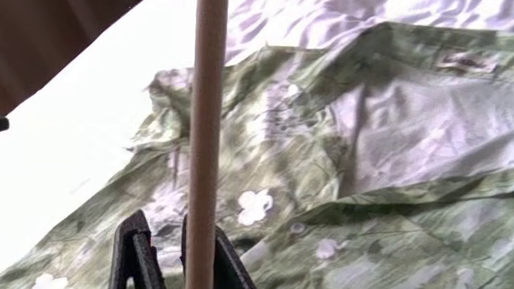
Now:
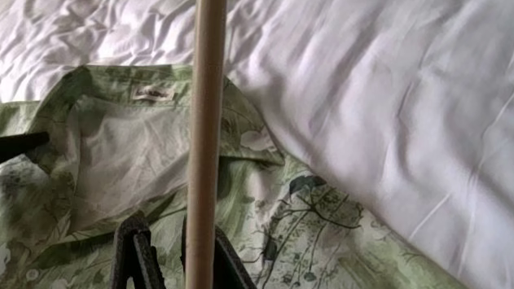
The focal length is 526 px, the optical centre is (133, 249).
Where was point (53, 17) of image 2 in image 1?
out of view
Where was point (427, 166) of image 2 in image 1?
out of view
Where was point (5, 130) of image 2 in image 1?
[273, 75]
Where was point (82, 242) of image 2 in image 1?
[359, 207]
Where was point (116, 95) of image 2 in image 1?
[418, 59]
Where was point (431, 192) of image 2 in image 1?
out of view
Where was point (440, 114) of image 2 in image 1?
out of view
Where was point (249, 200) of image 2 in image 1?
out of view
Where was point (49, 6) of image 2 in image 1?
out of view
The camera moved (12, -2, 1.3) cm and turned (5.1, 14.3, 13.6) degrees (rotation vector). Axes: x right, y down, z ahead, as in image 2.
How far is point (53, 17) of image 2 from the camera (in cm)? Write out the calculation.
In image 1: out of view, so can't triangulate
Depth by eye ~ 78.4 cm
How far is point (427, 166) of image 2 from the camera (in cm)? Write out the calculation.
In image 1: out of view, so can't triangulate
Depth by eye ~ 39.4 cm
